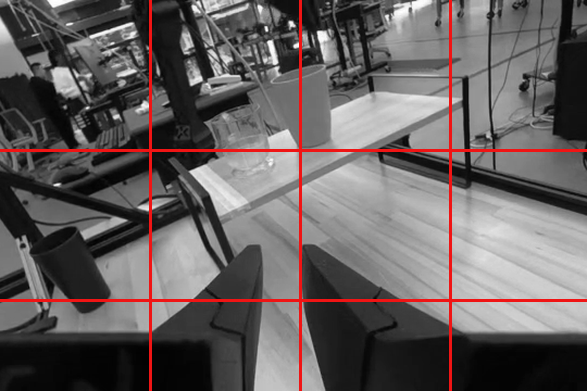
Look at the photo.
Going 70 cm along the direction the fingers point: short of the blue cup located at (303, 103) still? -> No.
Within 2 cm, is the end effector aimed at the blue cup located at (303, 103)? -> No.
